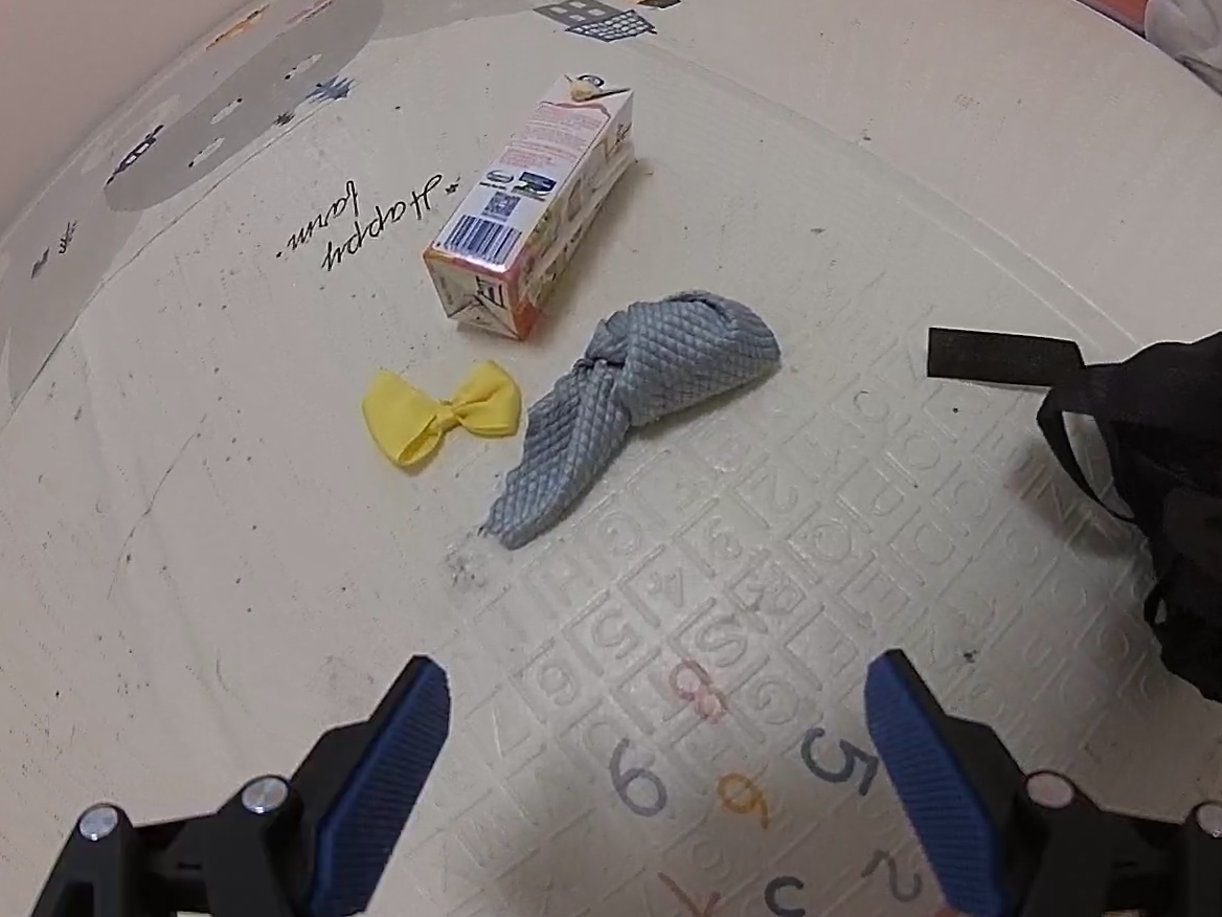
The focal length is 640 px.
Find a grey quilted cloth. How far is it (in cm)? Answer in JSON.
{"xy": [660, 357], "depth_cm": 20.4}
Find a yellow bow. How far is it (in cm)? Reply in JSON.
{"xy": [410, 424], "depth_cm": 23.6}
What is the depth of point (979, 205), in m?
0.25
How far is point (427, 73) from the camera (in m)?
0.35
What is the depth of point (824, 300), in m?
0.24
